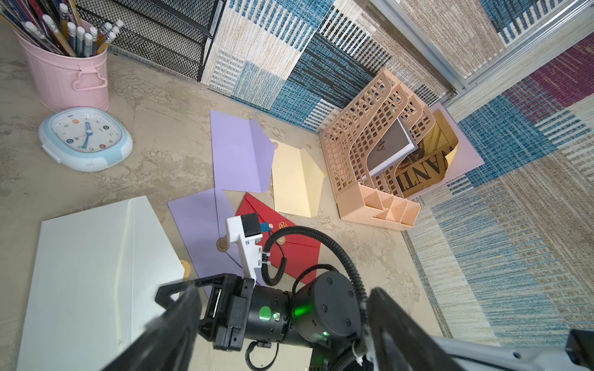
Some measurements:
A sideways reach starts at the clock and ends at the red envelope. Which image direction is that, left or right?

right

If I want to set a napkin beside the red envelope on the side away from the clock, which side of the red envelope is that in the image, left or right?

right

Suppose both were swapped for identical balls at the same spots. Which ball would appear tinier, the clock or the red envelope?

the red envelope

